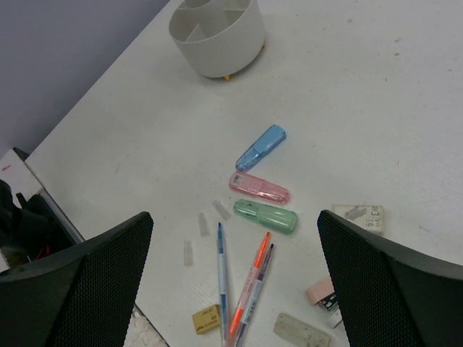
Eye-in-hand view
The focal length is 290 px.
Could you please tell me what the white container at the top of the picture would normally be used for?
Holding or sorting small items

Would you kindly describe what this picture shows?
A white table holds a white divided container, several pen-like sticks and a scattering of small coloured and pale block-shaped items, with dark gripper fingers reaching in from the lower edges.

For alignment with the blue pen at column 221, row 267, what lateral step should the arm take? Use mm. Format: JSON Use signs: + is right.
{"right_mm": -18}

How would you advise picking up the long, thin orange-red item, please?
Grip it gently around its middle

What's the along-axis gap between the gripper tips and the orange-red pen at column 247, row 288? Use mm. Format: JSON
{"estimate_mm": 29}

